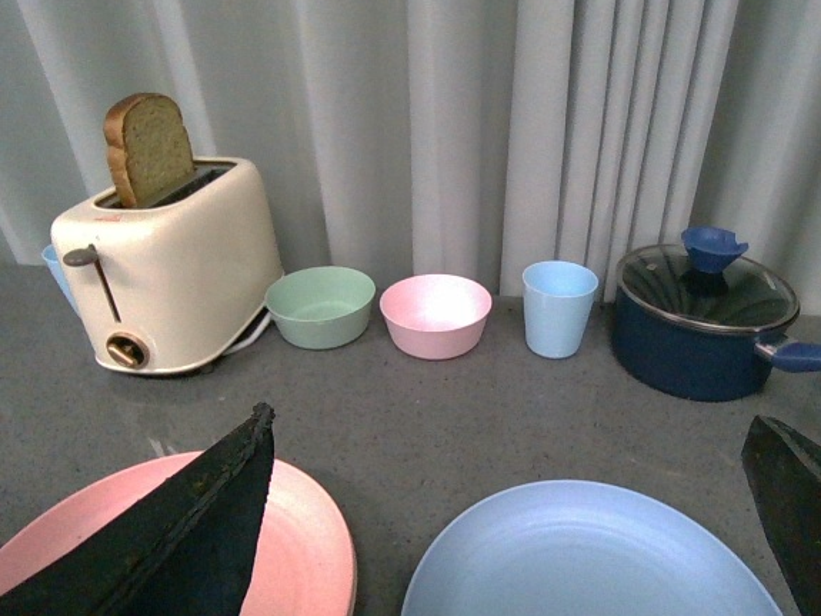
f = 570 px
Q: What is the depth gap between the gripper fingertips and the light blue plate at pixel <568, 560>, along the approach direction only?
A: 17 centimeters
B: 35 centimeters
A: A: 17 centimeters
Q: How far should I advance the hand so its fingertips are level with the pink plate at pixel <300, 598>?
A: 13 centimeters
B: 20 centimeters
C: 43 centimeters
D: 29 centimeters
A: A: 13 centimeters
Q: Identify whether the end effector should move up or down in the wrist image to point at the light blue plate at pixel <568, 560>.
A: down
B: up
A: A: down
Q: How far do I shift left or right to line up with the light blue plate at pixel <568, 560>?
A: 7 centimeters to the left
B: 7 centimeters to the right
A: B: 7 centimeters to the right
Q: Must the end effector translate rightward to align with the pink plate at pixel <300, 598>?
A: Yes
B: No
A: B: No
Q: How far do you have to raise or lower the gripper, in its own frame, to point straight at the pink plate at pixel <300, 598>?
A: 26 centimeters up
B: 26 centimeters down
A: B: 26 centimeters down
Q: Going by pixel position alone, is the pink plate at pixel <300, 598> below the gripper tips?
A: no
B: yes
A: B: yes
